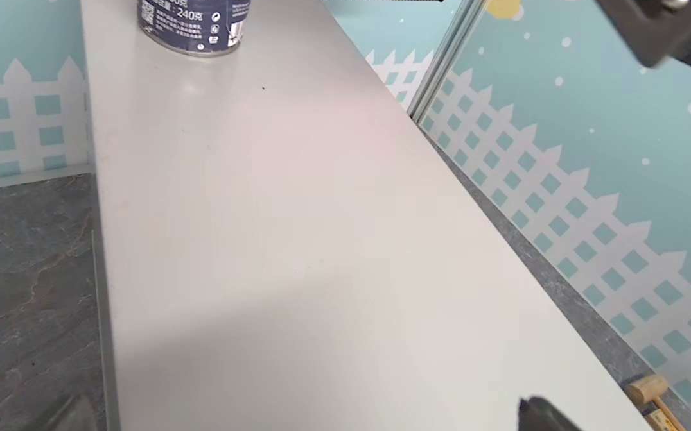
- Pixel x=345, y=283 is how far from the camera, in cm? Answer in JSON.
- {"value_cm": 19.9}
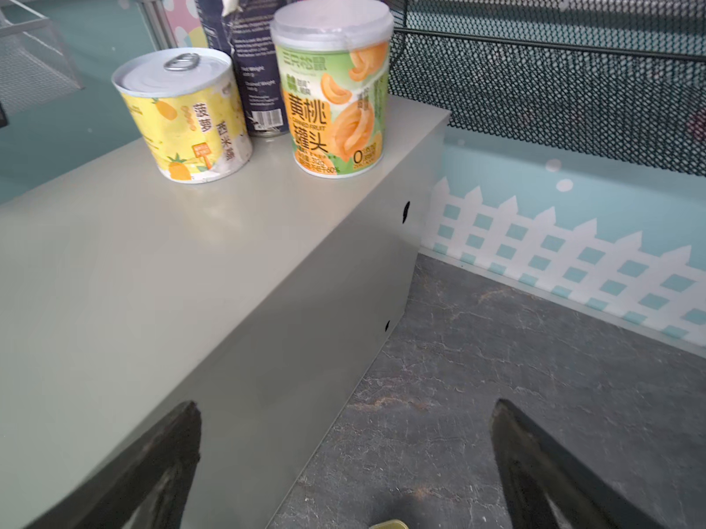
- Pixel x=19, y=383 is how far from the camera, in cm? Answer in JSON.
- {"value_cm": 12.9}
